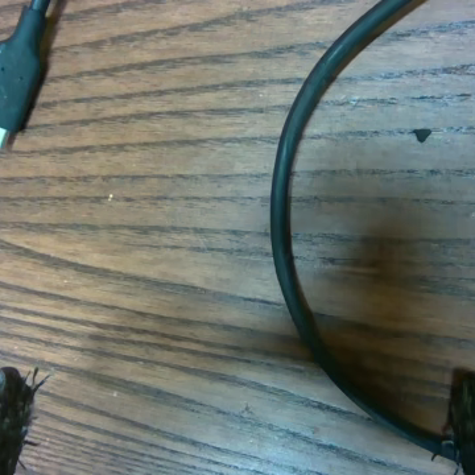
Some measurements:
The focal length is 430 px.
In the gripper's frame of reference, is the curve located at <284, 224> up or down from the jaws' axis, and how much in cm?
Up by 2.9 cm
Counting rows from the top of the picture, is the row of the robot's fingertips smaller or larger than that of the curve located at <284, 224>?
Larger
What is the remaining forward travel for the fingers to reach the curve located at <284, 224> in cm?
2.7 cm
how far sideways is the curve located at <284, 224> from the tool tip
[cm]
Right by 0.9 cm
